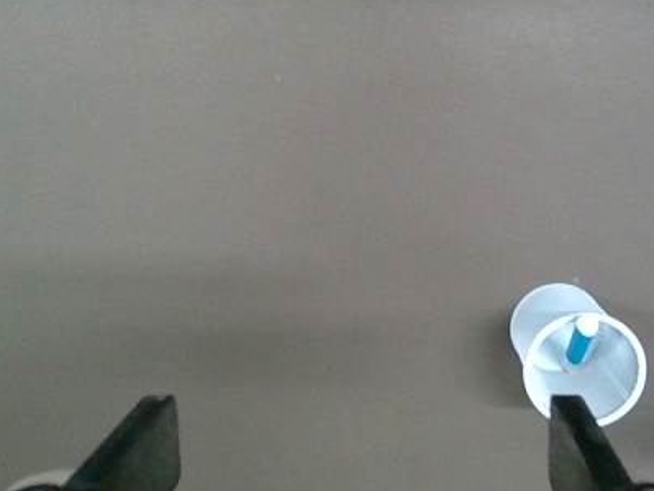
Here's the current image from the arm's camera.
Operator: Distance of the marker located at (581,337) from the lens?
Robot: 46.2 cm
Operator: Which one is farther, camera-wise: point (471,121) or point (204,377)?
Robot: point (204,377)
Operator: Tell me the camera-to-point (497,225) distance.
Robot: 53.5 cm
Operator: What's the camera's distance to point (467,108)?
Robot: 51.5 cm
